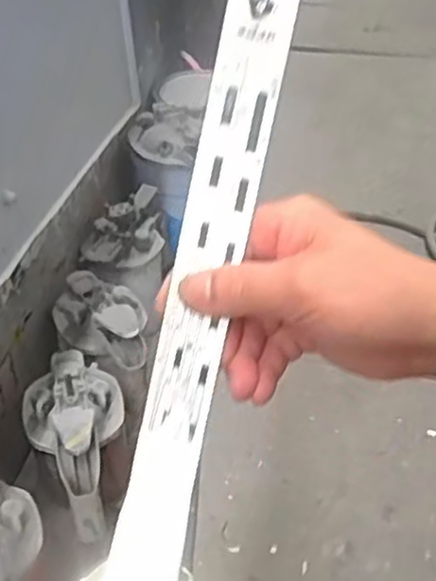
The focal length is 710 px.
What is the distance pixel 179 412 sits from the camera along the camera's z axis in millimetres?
349

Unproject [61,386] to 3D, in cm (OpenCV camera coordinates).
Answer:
(-17.0, 10.5, 76.0)

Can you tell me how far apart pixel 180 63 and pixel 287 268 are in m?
1.150

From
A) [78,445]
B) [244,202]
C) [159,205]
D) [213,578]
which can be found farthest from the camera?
[159,205]

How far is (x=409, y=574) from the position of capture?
762mm

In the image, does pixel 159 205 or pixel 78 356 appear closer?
pixel 78 356

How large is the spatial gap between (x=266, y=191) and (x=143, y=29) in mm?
404

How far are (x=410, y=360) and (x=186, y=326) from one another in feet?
0.348

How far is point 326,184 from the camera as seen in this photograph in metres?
1.502

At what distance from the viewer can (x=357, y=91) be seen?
172.7cm

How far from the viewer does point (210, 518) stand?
81.9cm

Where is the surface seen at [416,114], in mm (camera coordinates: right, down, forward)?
(434, -382, 1642)

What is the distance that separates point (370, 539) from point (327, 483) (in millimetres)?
82

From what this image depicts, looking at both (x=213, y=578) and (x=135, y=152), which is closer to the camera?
(x=213, y=578)

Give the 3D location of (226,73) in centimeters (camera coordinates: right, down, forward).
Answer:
(0.3, -10.0, 34.6)

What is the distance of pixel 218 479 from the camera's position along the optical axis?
2.796 feet

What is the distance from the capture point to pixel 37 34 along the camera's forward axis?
2.308ft

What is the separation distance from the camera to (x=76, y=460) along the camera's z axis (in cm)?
68.8

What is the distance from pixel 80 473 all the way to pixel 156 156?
1.819ft

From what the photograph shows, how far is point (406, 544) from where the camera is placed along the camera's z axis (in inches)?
31.03

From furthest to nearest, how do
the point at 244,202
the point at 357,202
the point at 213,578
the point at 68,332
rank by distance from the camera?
1. the point at 357,202
2. the point at 68,332
3. the point at 213,578
4. the point at 244,202

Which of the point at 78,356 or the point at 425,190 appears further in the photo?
the point at 425,190

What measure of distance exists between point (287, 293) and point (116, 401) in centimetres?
49.6
